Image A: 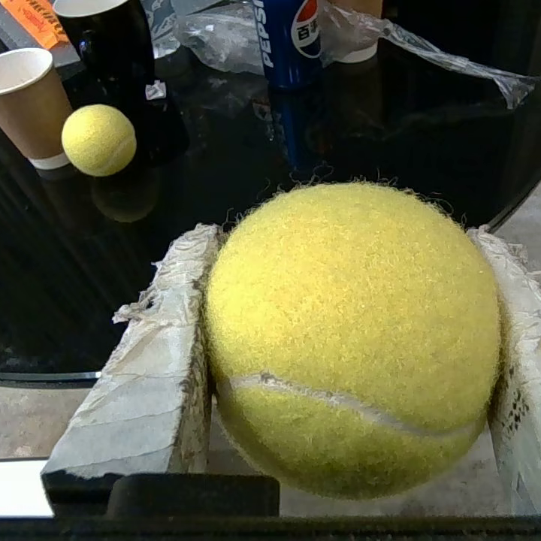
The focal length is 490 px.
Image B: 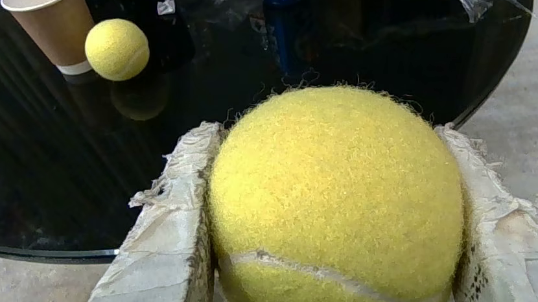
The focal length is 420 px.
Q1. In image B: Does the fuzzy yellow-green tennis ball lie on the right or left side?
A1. left

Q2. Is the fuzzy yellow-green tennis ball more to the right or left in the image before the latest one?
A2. left

